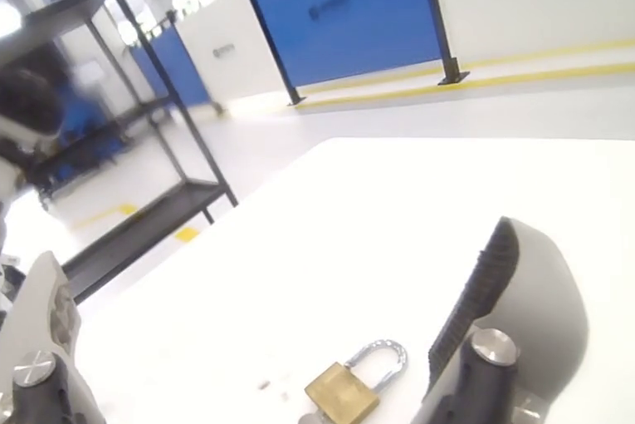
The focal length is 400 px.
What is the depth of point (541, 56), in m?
1.909
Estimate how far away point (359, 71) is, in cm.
283.6
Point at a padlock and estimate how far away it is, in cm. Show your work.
Location: (342, 396)
Edges: (331, 365), (370, 411)
Size in the image = sqrt((370 - 331)**2 + (411 - 365)**2) = 60 px
Actual size ~ 4.3 cm
Depth = focal length * actual size / size in the image = 400 * 4.3 / 60 = 28.7 cm
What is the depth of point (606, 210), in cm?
31.4
